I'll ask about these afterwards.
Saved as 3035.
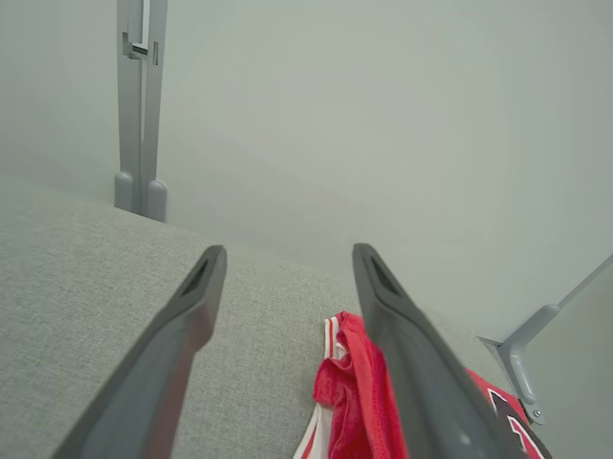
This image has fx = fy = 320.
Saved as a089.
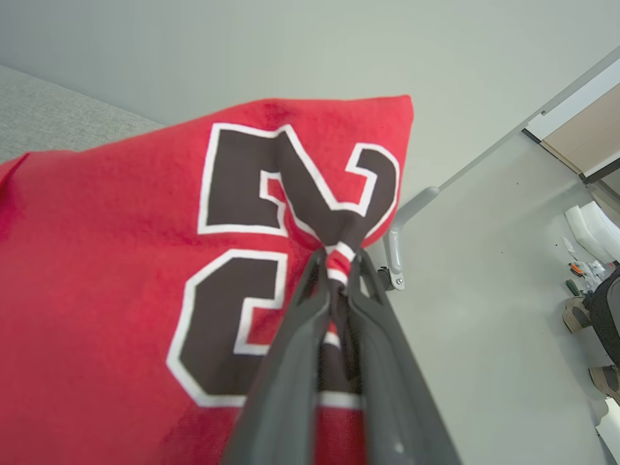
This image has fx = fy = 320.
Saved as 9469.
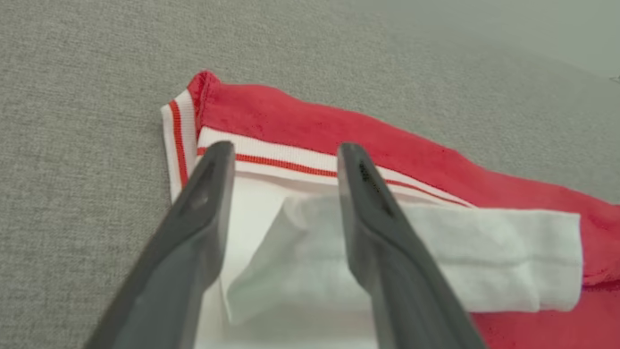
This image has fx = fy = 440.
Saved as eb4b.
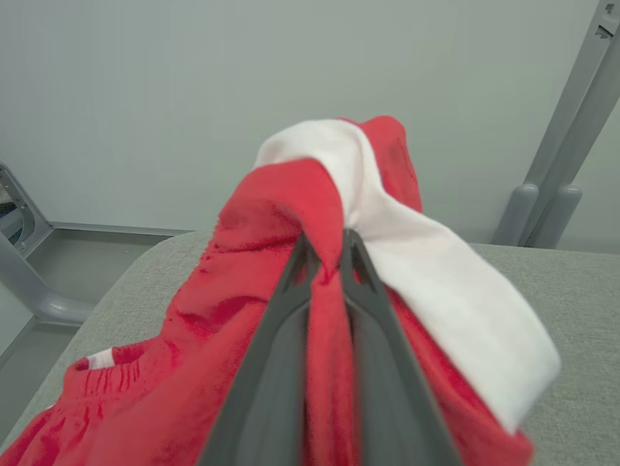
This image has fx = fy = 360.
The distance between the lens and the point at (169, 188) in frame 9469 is 18 centimeters.
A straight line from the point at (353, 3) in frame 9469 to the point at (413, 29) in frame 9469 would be 6 centimeters long.
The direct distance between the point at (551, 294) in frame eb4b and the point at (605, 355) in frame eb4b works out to 6 centimeters.
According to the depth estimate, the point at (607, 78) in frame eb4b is 43 centimeters from the camera.
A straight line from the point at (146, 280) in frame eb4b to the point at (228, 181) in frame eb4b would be 34 centimeters long.
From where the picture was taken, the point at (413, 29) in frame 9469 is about 40 centimeters away.
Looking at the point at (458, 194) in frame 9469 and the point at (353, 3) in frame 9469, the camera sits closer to the point at (458, 194) in frame 9469.
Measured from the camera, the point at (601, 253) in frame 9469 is 26 centimeters away.
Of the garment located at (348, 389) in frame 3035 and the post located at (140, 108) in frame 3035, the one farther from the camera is the post.
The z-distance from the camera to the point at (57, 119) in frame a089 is 23 centimeters.
